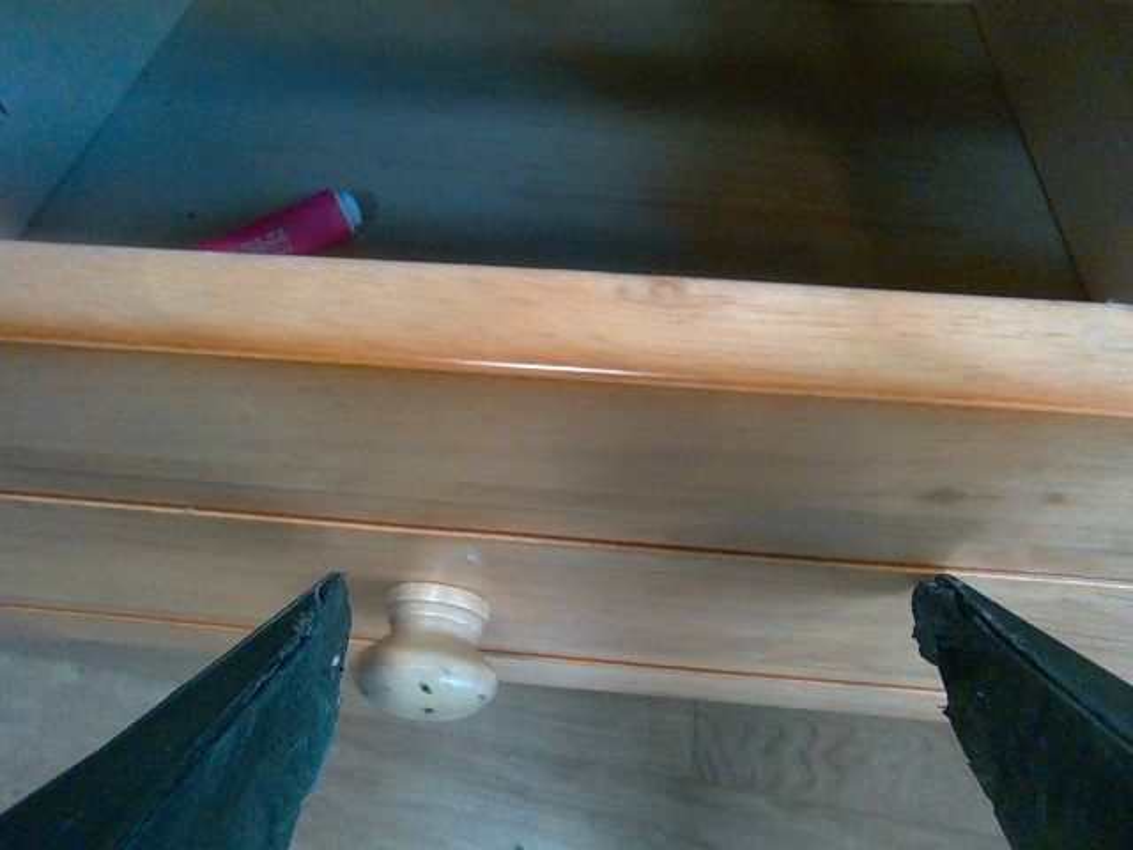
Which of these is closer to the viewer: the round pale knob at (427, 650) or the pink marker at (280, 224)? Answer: round pale knob
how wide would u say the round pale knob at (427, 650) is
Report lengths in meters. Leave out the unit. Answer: 0.018
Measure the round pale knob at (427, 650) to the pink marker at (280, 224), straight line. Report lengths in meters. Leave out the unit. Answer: 0.171
